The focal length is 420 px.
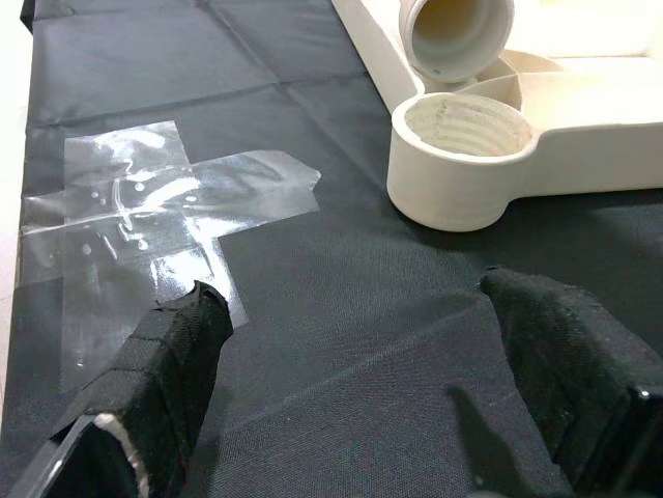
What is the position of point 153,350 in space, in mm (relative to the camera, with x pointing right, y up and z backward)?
(-31, -18, -73)

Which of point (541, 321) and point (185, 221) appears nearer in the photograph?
point (541, 321)

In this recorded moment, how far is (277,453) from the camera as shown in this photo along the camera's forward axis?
0.457 ft

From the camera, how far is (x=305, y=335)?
171mm

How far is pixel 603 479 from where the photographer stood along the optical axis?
2.60 inches

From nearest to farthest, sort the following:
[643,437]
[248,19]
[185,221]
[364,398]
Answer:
[643,437]
[364,398]
[185,221]
[248,19]

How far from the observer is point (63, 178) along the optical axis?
0.788 ft

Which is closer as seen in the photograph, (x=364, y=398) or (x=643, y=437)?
(x=643, y=437)

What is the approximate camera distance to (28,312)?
0.18 metres

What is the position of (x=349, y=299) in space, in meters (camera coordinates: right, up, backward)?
(0.008, -0.023, -0.184)

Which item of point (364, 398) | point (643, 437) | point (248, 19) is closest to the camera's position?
point (643, 437)

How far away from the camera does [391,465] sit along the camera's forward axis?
0.14 m

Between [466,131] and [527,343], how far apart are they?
154mm

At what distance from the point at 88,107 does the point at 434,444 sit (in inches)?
12.11

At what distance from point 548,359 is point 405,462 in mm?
80

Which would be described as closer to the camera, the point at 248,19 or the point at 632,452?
the point at 632,452

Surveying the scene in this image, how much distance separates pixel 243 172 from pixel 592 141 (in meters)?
0.18

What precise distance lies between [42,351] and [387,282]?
0.468 feet

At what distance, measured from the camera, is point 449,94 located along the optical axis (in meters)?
0.21

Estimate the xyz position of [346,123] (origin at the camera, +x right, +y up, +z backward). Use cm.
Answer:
(1.1, 8.4, -28.7)

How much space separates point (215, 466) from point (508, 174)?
0.16 metres

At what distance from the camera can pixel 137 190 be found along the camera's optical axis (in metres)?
0.23

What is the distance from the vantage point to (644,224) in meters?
0.22
